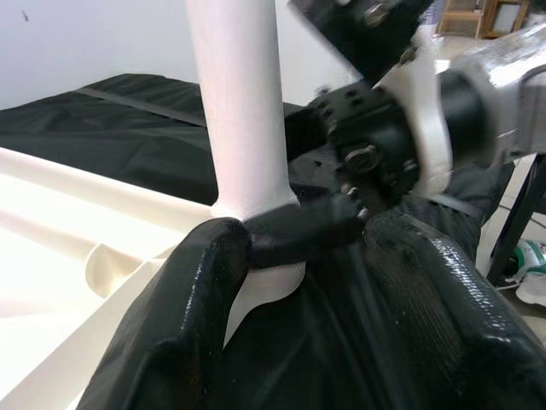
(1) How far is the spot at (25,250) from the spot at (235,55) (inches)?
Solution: Approximately 7.7 in.
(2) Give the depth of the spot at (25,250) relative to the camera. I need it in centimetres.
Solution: Approximately 22.9 cm.
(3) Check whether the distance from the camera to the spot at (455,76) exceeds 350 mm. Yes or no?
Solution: No.
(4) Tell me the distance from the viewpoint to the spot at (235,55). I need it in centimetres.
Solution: Approximately 13.9 cm.
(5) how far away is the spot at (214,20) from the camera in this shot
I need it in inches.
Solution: Approximately 5.2 in.
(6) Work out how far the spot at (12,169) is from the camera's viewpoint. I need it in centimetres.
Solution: Approximately 30.1 cm.
